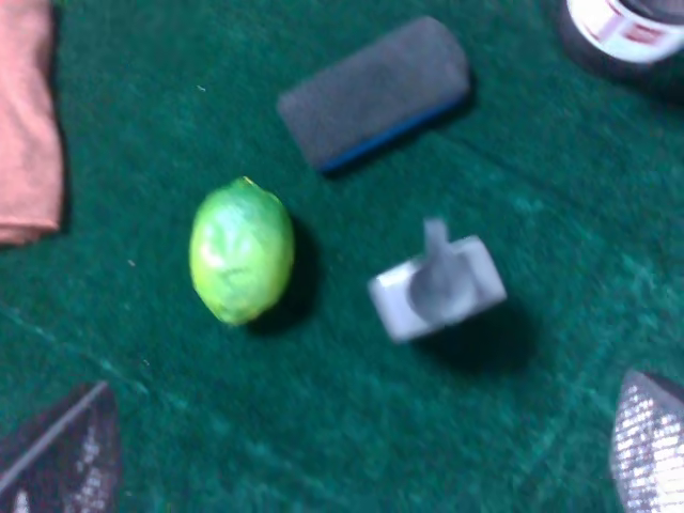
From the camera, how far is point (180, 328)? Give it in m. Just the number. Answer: 0.429
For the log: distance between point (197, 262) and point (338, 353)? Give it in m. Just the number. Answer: 0.111
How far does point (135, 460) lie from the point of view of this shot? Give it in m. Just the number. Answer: 0.427
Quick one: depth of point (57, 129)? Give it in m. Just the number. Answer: 0.439
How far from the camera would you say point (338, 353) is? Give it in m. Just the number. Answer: 0.423
